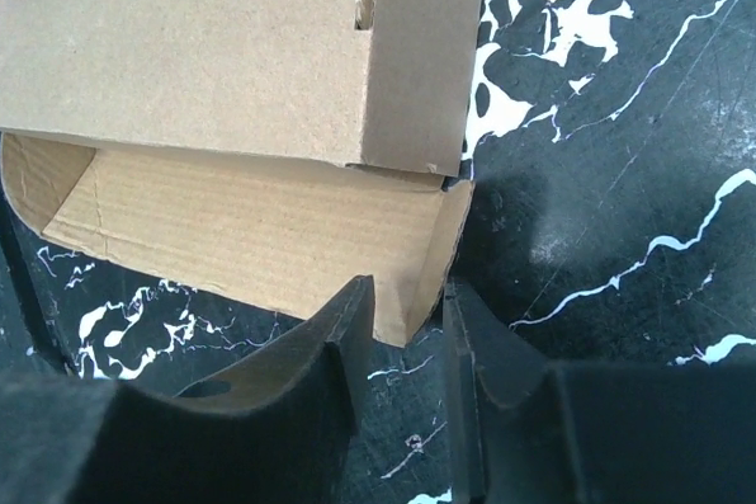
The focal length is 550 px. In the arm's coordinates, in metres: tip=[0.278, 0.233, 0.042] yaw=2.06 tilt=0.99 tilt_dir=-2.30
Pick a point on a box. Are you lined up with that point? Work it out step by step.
Box: pixel (221, 89)
Spot straight below the gripper: (426, 284)
Gap right in the picture ≈ -0.038 m
Gap up in the picture ≈ 0.052 m
Picture right, in the arm's axes = (cos(yaw), sin(yaw)) = (cos(2.06), sin(2.06)) = (-0.470, 0.883)
Picture up, in the arm's axes = (-sin(yaw), cos(yaw)) = (-0.883, -0.470)
Move = gap right * picture right + gap up * picture up = -0.038 * (-0.470, 0.883) + 0.052 * (-0.883, -0.470) = (-0.028, -0.058) m
New position = tip + move = (0.278, 0.233) + (-0.028, -0.058) = (0.250, 0.175) m
Distance to move = sqrt((-0.028)^2 + (-0.058)^2) = 0.064 m
Lined up (within 0.02 m)? 0.064 >= 0.02, so no
